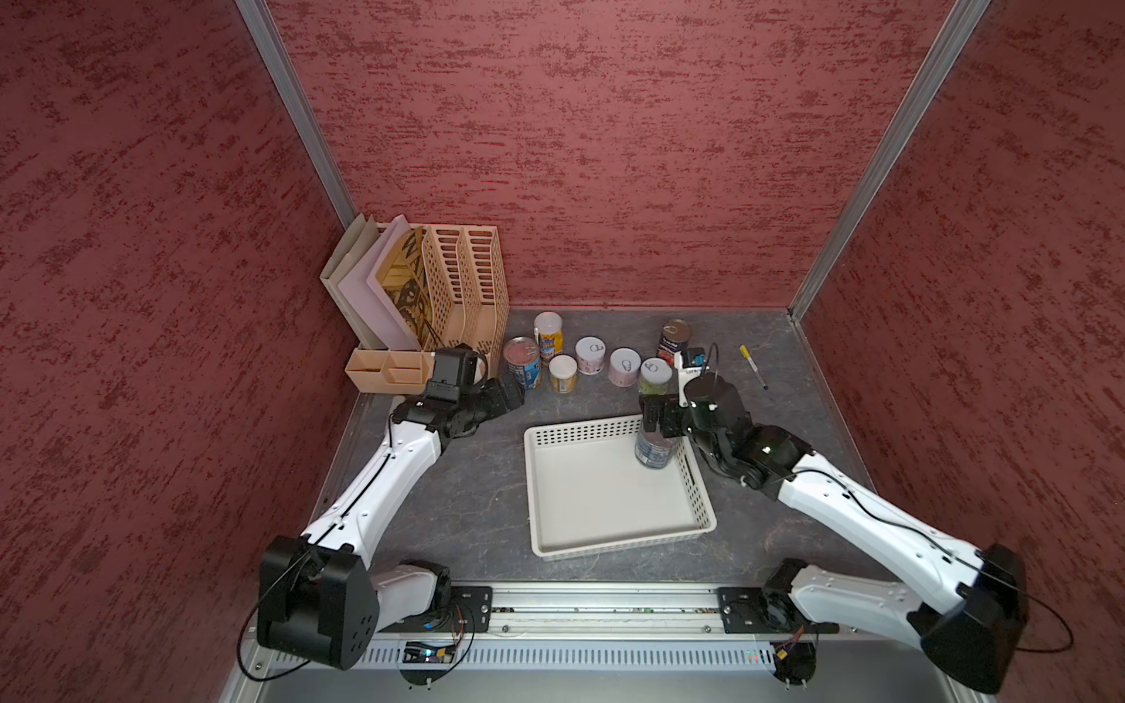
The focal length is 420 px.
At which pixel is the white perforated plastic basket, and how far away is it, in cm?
(590, 491), 90.1 cm
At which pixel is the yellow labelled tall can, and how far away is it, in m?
(548, 325), 1.013 m
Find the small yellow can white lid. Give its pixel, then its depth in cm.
(563, 368), 101.3 cm
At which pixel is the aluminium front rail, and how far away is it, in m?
(514, 610), 0.768 m
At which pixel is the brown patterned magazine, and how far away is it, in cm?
(402, 276), 98.4 cm
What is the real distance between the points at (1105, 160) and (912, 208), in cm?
31.2
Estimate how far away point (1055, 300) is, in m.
0.60
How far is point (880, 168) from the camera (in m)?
0.92
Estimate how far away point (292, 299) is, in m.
0.84
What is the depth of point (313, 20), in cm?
73.6
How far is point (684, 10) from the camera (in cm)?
71.8
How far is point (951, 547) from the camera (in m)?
0.43
